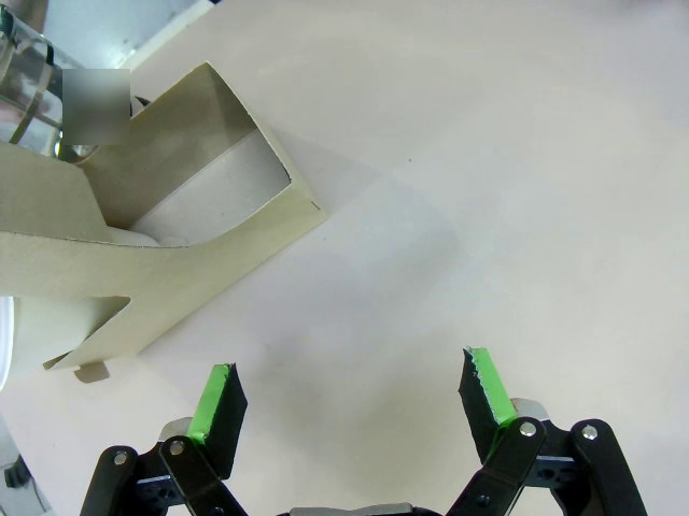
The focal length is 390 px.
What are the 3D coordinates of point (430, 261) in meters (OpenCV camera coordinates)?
(0.053, -0.001, 0.238)

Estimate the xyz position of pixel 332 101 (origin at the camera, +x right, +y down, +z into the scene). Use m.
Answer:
(-0.008, -0.113, 0.257)

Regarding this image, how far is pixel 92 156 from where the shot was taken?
195 mm

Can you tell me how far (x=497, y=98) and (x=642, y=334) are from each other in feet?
0.63

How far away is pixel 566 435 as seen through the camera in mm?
85

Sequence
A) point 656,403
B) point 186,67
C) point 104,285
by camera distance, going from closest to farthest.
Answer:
point 104,285 → point 656,403 → point 186,67

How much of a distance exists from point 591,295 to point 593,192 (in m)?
0.07

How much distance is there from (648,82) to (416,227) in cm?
23.6

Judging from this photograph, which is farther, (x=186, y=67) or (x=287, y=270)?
(x=186, y=67)

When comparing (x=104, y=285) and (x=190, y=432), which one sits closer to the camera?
(x=190, y=432)

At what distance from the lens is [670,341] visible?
0.20 m

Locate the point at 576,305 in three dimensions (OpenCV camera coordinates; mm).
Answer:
(150, 27, 220)

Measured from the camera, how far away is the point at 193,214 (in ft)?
0.87

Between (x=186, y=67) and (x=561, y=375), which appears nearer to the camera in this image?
(x=561, y=375)

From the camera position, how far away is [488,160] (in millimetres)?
237

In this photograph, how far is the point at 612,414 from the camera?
0.21 metres

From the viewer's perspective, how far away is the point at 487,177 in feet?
0.78

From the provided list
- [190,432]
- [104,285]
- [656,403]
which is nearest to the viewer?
[190,432]

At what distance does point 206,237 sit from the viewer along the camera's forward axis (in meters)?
0.26

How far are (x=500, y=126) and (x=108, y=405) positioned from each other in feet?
1.21

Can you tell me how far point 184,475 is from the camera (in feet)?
0.26

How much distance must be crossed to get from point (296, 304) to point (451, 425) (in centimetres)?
12.7

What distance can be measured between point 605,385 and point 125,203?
14.08 inches
